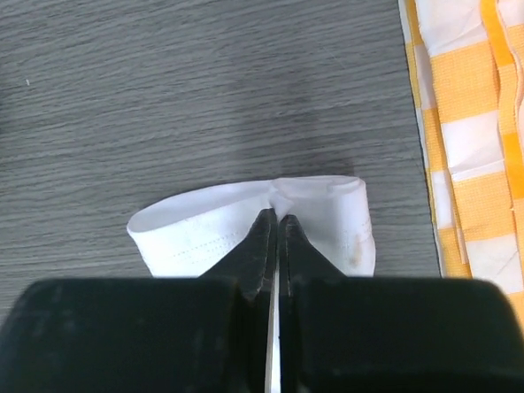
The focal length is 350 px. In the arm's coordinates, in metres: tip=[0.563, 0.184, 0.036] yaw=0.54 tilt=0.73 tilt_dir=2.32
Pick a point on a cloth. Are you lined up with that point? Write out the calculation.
Cloth: pixel (484, 30)
Going straight down, the gripper lands at: (283, 214)
Offset right in the image ≈ 0.075 m
Offset up in the image ≈ 0.075 m
Image right, in the arm's axes = (cos(yaw), sin(yaw)) = (cos(0.54), sin(0.54)) = (0.858, 0.514)
Image up, in the arm's axes = (-sin(yaw), cos(yaw)) = (-0.514, 0.858)
Move = offset right × image right + offset up × image up = 0.075 × (0.858, 0.514) + 0.075 × (-0.514, 0.858) = (0.026, 0.103) m
Target = tip + move = (0.563, 0.184) + (0.026, 0.103) = (0.589, 0.287) m
Length of the move = √(0.026² + 0.103²) = 0.106 m
Lined up (within 0.02 m)? 0.106 ≥ 0.02, so no
